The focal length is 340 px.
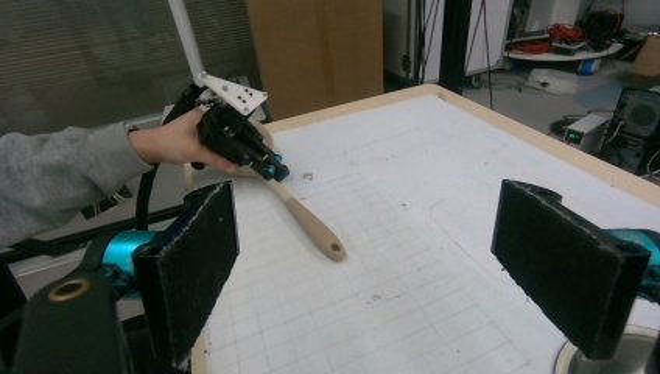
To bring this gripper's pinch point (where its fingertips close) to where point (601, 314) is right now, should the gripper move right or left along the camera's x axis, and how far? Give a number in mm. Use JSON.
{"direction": "right", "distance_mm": 44}

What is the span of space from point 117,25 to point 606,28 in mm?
3922

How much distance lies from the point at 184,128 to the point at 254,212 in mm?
152

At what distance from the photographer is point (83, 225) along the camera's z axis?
1640mm

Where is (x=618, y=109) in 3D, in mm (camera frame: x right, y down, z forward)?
(1264, -335, 1469)

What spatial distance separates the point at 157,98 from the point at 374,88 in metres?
1.660

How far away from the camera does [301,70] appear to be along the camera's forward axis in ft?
6.618

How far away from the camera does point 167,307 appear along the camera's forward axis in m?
0.065

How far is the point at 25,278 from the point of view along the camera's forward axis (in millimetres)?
1359

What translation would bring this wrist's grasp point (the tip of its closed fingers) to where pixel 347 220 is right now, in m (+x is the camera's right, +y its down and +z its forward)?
(0.014, 0.036, 0.310)

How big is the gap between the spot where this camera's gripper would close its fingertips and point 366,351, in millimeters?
217

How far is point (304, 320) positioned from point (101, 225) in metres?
1.686

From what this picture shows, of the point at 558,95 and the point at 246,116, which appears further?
the point at 558,95

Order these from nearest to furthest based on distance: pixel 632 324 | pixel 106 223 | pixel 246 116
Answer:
pixel 632 324 → pixel 246 116 → pixel 106 223

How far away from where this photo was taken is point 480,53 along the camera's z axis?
7.877ft

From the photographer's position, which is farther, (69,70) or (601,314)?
(69,70)

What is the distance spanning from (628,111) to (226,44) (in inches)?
95.01

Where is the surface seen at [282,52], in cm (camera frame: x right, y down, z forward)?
(-26.8, -76.4, 192.2)

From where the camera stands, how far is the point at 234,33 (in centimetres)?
248.4

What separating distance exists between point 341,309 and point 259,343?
3.16 inches

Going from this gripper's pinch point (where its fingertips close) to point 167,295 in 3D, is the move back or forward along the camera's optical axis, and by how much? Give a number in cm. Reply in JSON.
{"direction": "back", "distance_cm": 4.8}

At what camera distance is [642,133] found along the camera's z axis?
1.419 m

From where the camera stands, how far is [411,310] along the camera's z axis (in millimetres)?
309

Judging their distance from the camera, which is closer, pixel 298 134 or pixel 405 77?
pixel 298 134

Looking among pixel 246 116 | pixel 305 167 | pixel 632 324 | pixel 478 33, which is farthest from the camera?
pixel 478 33

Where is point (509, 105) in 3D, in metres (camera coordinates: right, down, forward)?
(1.270, -0.574, 2.375)

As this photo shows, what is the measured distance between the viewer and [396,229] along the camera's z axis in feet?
1.308
